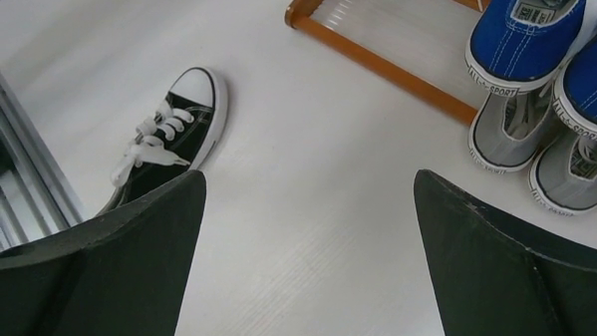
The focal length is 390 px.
1. If the grey shoe near (510, 128) were moved to the opposite side of the gripper, would it then be to the left of the gripper from the camera's view?
yes
2. Treating the image as a 2D array with row 0 at the bottom, is the black sneaker in a lower-numbered row than the blue shoe near (596, 88)?
yes
3. If a depth cutoff kept only the closer of the black sneaker and the blue shoe near (596, 88), would the black sneaker be kept?
no
4. To grab the black sneaker, should the gripper head right or left in the camera's view?
left
5. To keep a tool well away from the grey shoe near (510, 128), on which side of the black sneaker should it wait, left or right in the image?
left
